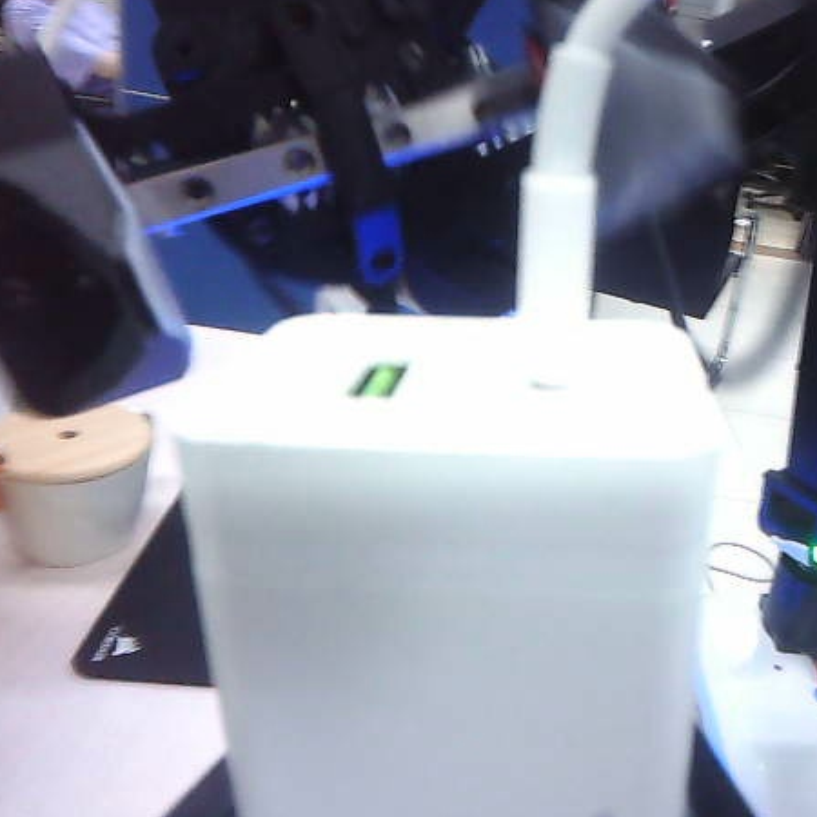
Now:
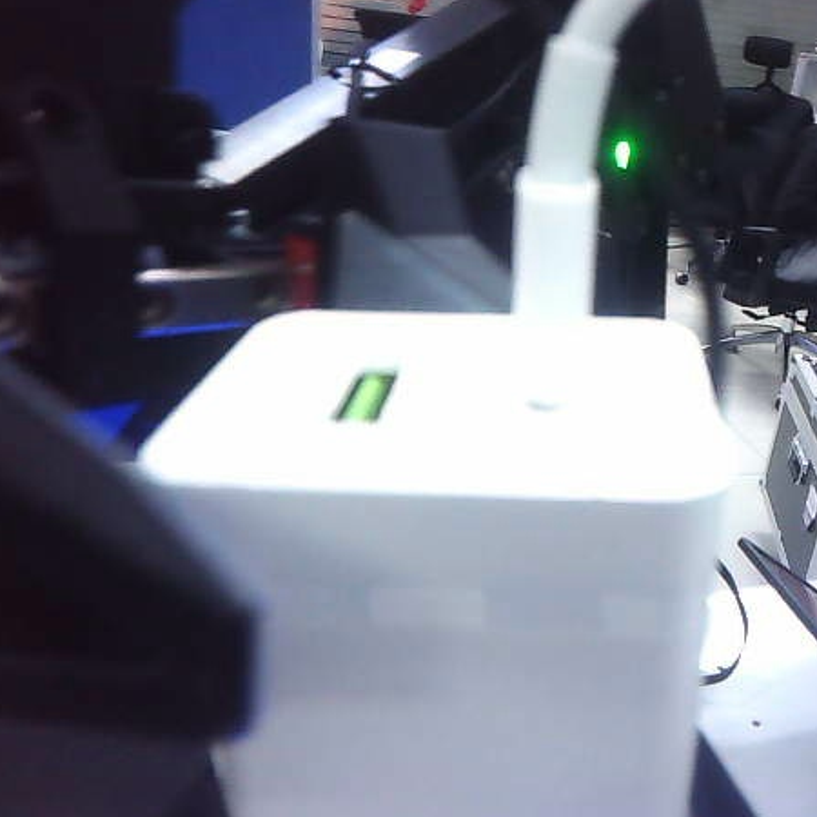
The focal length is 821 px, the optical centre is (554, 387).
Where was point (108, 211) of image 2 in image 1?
moved
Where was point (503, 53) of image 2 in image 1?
[805, 46]
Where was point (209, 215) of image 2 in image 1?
moved
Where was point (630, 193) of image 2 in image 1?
out of view
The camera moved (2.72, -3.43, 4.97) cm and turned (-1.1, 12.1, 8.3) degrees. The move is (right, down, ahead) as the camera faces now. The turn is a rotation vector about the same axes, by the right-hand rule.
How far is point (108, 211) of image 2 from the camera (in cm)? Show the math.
Same point in image 1: it moved, so can't triangulate
Depth by eye ≈ 11.6 cm
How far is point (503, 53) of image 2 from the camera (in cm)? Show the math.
Same point in image 1: (805, 46)
Lens distortion: small
With the camera's turn undone = (805, 46) rotated by (1.1, -12.1, -8.3) degrees = (575, 20)
Shift in x = 575 - 503 = 72 px
Pixels from centre = 575 - 554 = 21 px
Depth = (focal length * move right - pixels from centre * move ahead) / shift = (821 * 2.72 - 21 * 4.97) / 72 = (2233.12 - 104.37) / 72 = 2128.75 / 72 = 29.6 cm
